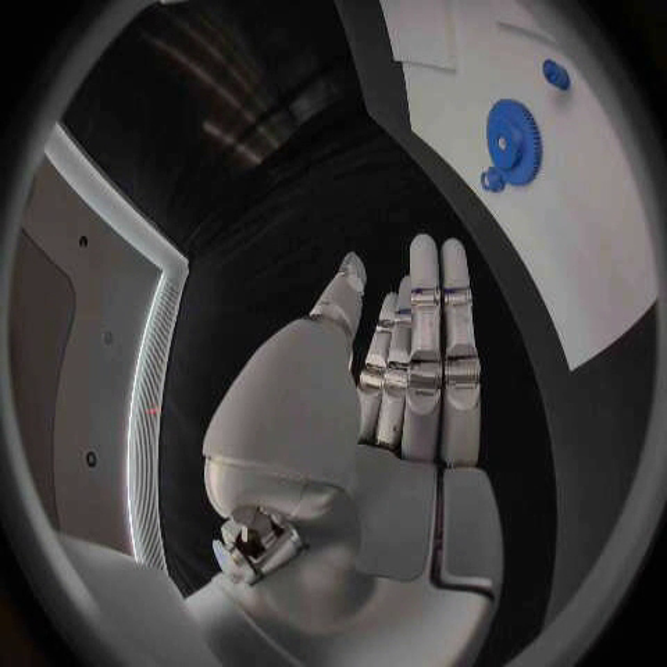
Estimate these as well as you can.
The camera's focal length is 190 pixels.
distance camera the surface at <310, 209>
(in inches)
about 36.2 inches
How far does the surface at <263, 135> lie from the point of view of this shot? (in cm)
about 85.1 centimetres
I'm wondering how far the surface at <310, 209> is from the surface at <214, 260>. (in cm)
about 89.8 centimetres
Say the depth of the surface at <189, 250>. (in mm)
about 1493 millimetres
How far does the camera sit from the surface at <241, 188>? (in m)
about 1.115 metres
